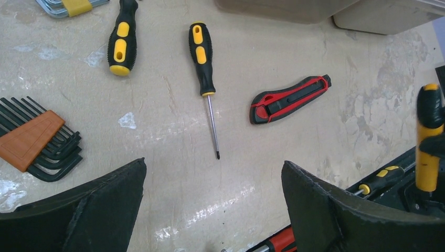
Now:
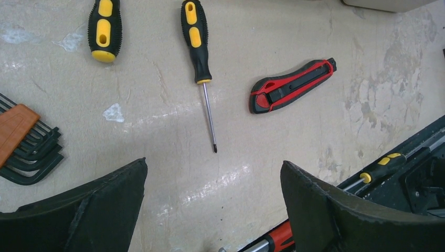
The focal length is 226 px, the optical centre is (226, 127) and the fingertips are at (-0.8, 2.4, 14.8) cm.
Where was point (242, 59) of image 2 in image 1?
[243, 74]
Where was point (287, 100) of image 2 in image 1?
[285, 112]
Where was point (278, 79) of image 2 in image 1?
[277, 93]
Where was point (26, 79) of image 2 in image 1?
[55, 89]
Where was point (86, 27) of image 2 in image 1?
[107, 46]
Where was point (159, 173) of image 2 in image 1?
[166, 176]
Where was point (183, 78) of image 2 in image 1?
[189, 91]
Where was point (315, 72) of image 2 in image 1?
[310, 87]
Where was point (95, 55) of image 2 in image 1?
[112, 69]
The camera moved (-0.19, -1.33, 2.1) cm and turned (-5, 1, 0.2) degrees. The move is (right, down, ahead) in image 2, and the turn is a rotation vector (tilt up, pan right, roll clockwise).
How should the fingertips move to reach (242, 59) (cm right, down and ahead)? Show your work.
In image 1: (243, 74)
Lens distortion: small
Corrected for the turn = (243, 74) rotated by (5, -1, -0.2) degrees = (239, 53)
Parallax in y = 53 - 59 = -6 px, too small to triangulate
Depth by eye ≈ 26.8 cm
Right of the camera = (x - centre x) × depth / focal length = (242 - 226) × 26.8 / 226 = 1.9 cm
Down from the camera = (y - centre y) × depth / focal length = (59 - 127) × 26.8 / 226 = -8.1 cm
From the fingertips = (right, down, depth) - fingertips = (1.9, -8.1, 26.8) - (-0.8, 2.4, 14.8) = (2.7, -10.5, 12.0) cm
Between the fingers? no
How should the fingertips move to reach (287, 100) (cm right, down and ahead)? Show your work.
In image 1: (285, 112)
Lens distortion: small
Corrected for the turn = (285, 112) rotated by (5, -1, -0.2) degrees = (281, 92)
Parallax in y = 92 - 100 = -8 px, too small to triangulate
Depth by eye ≈ 27.3 cm
Right of the camera = (x - centre x) × depth / focal length = (287 - 226) × 27.3 / 226 = 7.4 cm
Down from the camera = (y - centre y) × depth / focal length = (100 - 127) × 27.3 / 226 = -3.3 cm
From the fingertips = (right, down, depth) - fingertips = (7.4, -3.3, 27.3) - (-0.8, 2.4, 14.8) = (8.2, -5.7, 12.5) cm
Between the fingers? no
